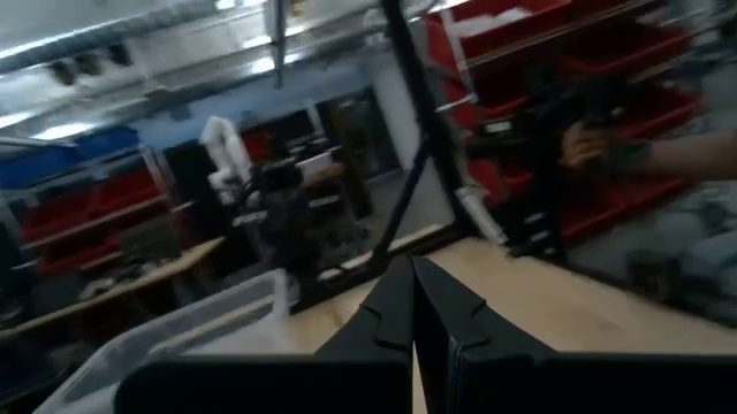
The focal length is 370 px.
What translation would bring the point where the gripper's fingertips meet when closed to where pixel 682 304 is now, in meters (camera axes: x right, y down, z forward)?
(0.311, 0.078, 0.270)

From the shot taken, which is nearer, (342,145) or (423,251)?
(423,251)

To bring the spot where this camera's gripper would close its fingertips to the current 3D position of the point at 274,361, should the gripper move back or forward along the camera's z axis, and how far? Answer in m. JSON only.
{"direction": "back", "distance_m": 0.074}

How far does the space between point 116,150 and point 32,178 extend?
26.28 inches

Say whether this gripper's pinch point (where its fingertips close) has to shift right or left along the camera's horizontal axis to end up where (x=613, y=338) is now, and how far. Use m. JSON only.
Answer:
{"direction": "right", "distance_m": 0.238}

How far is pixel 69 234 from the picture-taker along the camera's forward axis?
3037mm

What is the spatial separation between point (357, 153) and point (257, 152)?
3.921 ft

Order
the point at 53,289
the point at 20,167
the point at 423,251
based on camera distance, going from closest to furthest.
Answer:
the point at 423,251 < the point at 53,289 < the point at 20,167

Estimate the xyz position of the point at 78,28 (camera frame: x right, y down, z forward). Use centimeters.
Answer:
(-238.5, -148.8, 301.3)

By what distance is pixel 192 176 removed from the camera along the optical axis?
3593 mm

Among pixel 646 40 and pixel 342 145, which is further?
pixel 342 145

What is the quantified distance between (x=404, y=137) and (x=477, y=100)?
2.902 metres

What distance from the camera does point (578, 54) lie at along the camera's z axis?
1.713 meters

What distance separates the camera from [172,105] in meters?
3.823

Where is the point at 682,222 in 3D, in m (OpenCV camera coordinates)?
(1.772, 0.070, 2.099)

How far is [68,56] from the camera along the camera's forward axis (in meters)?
3.314

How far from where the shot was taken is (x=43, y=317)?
7.324ft

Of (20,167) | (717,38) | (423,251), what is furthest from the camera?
(20,167)

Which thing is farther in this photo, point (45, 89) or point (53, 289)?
point (45, 89)

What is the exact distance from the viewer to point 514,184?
1.738 meters

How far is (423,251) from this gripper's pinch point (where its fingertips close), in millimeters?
710

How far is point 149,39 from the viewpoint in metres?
3.526

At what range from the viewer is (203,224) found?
361.8 cm

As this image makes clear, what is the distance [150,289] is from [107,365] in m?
2.416

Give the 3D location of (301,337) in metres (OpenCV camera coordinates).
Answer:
(-0.119, 0.218, 0.636)

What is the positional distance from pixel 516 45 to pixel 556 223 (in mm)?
1085

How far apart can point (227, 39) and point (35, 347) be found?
301.5cm
